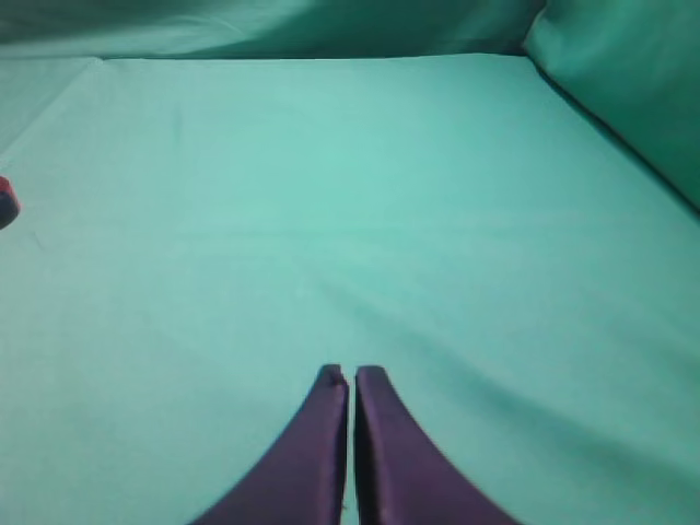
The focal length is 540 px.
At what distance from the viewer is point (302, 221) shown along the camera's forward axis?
14.96 inches

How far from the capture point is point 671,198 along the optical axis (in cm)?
41.6

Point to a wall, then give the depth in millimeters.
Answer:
(634,77), 494 millimeters

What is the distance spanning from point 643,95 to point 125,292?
0.46 m

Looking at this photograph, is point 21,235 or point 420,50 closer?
point 21,235

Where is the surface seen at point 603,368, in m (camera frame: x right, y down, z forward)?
(0.133, 0.067, 0.288)

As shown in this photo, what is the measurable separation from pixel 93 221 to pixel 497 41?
0.54 meters

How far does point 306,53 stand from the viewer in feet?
2.24

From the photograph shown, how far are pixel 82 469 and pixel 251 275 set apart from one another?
0.14 m

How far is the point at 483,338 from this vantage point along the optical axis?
30.1 centimetres

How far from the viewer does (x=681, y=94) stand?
44.0 cm

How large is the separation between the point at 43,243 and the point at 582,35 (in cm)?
55.0

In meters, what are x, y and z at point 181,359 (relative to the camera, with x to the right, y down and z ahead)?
(-0.091, 0.062, 0.286)

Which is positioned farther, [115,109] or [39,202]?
[115,109]

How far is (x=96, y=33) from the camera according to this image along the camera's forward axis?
63.7 centimetres

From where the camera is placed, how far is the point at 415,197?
0.41 metres

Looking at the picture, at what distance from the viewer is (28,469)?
0.24m
